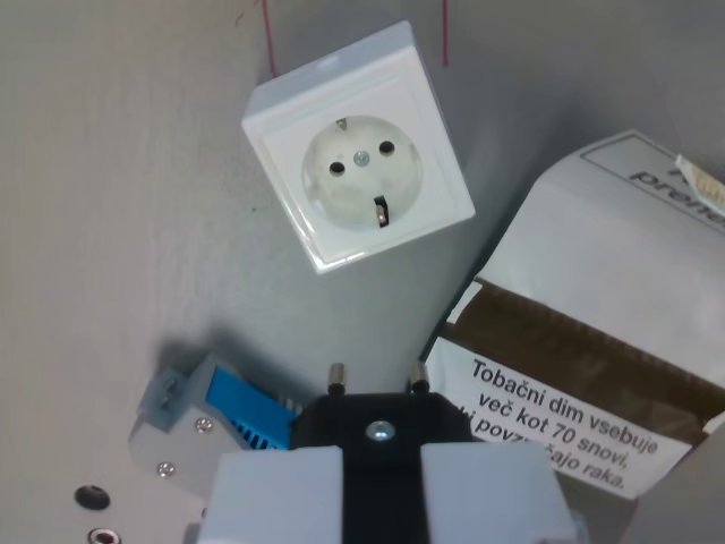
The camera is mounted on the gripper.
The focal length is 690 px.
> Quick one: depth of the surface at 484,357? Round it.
12 inches
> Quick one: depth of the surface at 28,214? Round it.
11 inches
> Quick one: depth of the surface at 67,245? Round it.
12 inches
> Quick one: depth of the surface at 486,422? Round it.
13 inches
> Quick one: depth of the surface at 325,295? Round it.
12 inches
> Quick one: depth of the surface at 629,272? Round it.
11 inches
